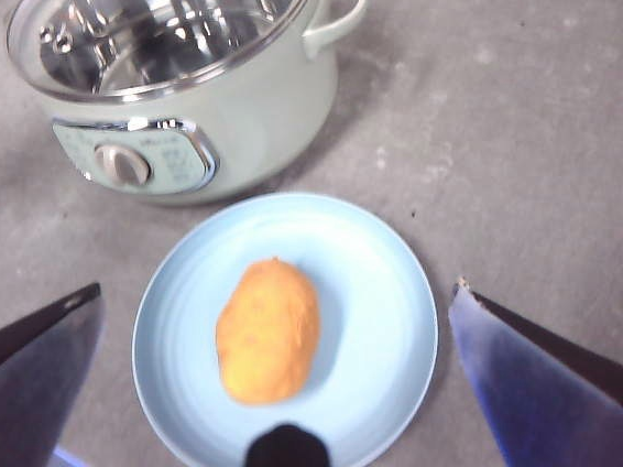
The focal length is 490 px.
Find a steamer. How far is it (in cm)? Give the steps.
Position in the image: (250, 104)
Edges: (17, 72), (336, 72)
Size in pixels = 336 - 17 = 319 px
Physical size ~ 24.2 cm
Distance = focal length * physical size / size in pixels = 490 * 24.2 / 319 = 37.2 cm
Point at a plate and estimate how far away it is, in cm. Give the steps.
Position in the image: (381, 291)
Edges: (133, 329), (437, 329)
Size in pixels = 437 - 133 = 304 px
Physical size ~ 20.3 cm
Distance = focal length * physical size / size in pixels = 490 * 20.3 / 304 = 32.7 cm
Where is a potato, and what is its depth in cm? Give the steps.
Position in the image: (268, 328)
Edges: (267, 259), (267, 404)
Size in pixels = 404 - 259 = 145 px
Physical size ~ 9.0 cm
Distance = focal length * physical size / size in pixels = 490 * 9.0 / 145 = 30.4 cm
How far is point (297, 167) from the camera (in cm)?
43.3
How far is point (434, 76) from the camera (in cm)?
46.3
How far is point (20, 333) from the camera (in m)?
0.08
